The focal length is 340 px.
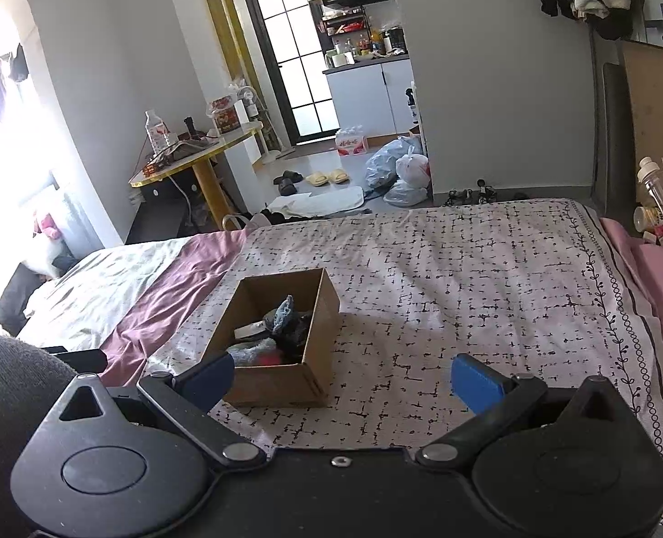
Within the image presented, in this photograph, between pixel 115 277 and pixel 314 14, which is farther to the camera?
pixel 314 14

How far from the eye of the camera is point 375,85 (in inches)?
97.43

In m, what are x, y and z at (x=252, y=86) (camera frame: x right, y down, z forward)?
(-0.823, -1.880, 3.081)

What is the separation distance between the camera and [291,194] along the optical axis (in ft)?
7.772

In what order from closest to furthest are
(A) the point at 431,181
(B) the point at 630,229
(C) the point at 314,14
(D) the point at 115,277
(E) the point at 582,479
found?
(E) the point at 582,479
(B) the point at 630,229
(D) the point at 115,277
(A) the point at 431,181
(C) the point at 314,14

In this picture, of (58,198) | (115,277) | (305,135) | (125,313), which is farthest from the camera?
(305,135)

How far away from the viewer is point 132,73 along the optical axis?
1572 mm

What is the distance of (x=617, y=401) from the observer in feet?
0.197

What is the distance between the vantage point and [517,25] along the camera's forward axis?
105.1cm

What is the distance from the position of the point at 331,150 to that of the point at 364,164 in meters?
0.688

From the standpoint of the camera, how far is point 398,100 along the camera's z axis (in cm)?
250.0

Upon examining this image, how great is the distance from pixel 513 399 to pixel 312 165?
2862 millimetres

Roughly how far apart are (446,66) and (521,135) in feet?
1.612

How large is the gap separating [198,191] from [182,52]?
84.1cm

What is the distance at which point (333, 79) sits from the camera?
2531mm

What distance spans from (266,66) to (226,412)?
11.254 feet

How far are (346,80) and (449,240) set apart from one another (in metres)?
2.364

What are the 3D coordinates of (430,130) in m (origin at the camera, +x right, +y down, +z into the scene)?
(0.478, -0.679, 1.521)

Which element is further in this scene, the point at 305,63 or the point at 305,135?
the point at 305,135

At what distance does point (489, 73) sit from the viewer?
49.25 inches

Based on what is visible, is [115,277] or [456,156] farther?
[456,156]

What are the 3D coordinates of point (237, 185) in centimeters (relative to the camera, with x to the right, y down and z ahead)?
(-57.0, -50.6, 197.5)

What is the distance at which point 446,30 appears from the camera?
3.895 feet
